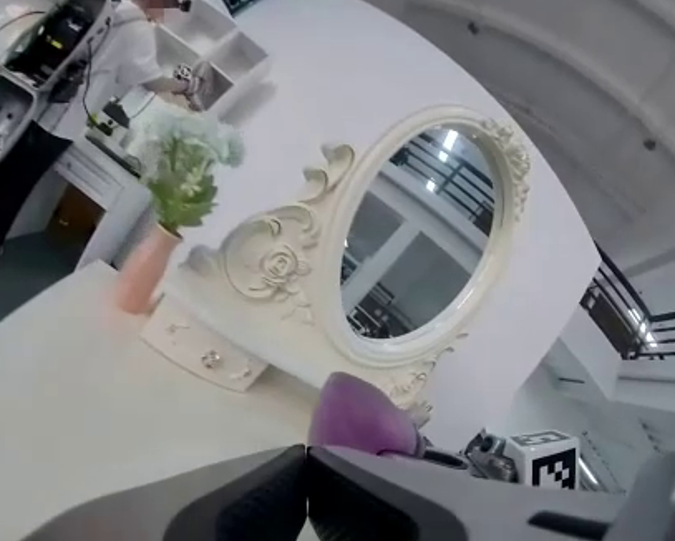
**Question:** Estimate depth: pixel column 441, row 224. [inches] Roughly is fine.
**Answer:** 131 inches

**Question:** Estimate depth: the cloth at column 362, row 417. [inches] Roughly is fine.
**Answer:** 8 inches

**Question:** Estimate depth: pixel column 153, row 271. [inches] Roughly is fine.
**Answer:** 11 inches

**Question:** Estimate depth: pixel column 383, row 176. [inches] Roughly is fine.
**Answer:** 137 inches

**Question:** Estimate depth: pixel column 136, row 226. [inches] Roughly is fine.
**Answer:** 56 inches

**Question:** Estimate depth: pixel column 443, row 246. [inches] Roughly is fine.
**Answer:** 131 inches

